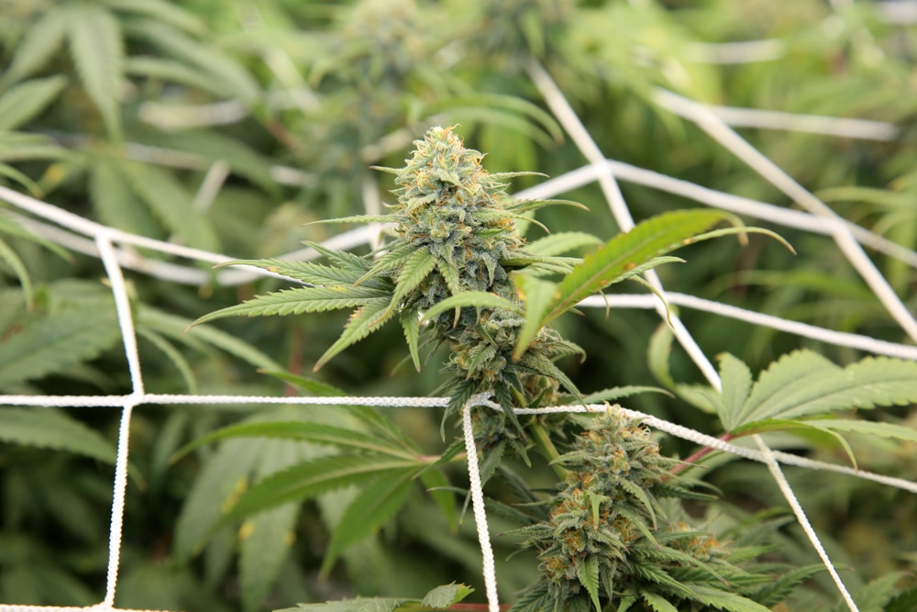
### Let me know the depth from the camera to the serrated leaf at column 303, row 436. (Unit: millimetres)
about 447 mm

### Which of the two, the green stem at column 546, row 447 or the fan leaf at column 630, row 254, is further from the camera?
the green stem

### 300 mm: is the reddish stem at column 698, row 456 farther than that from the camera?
yes

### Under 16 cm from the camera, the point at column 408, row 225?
no

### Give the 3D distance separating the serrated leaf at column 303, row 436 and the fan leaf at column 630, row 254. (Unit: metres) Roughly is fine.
about 0.17 m

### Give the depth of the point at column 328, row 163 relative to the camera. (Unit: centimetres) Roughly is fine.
about 67 cm

